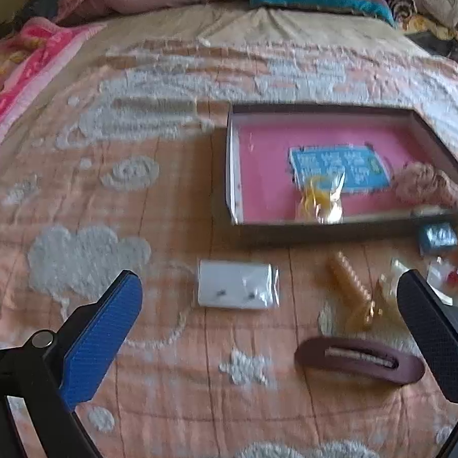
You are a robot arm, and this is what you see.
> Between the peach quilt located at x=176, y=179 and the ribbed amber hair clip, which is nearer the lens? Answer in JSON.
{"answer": "ribbed amber hair clip"}
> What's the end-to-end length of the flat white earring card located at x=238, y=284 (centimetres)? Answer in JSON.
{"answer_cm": 7.3}
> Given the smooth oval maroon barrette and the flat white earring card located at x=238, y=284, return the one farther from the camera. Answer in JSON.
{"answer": "flat white earring card"}
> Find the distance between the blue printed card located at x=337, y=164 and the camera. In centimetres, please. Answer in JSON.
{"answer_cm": 39.9}
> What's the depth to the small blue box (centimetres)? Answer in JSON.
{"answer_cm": 29.8}
